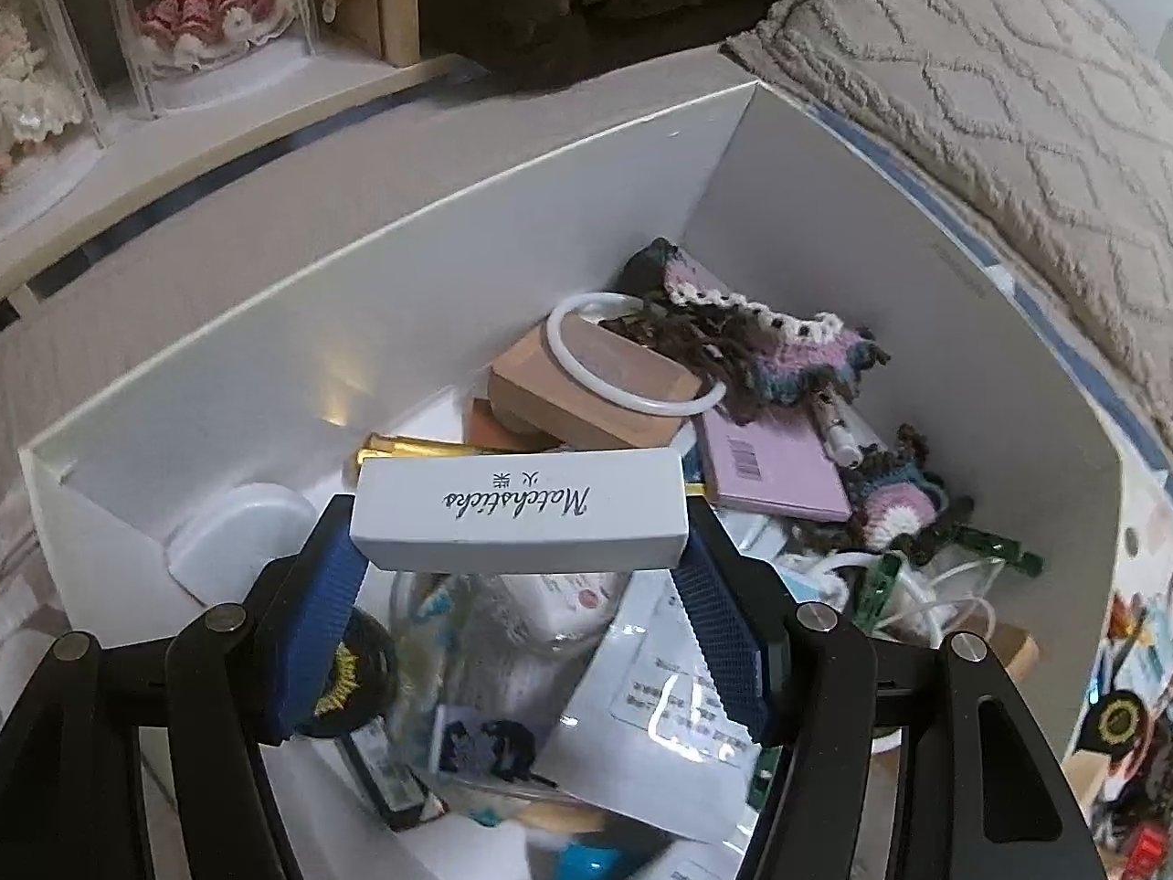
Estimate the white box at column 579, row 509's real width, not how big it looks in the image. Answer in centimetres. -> 2.3 cm
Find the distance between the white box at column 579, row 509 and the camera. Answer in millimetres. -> 101 mm
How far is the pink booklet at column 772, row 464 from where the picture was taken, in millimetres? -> 213 mm
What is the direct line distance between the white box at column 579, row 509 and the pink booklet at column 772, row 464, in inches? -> 5.8 in
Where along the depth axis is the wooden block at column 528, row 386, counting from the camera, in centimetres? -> 21.3 cm
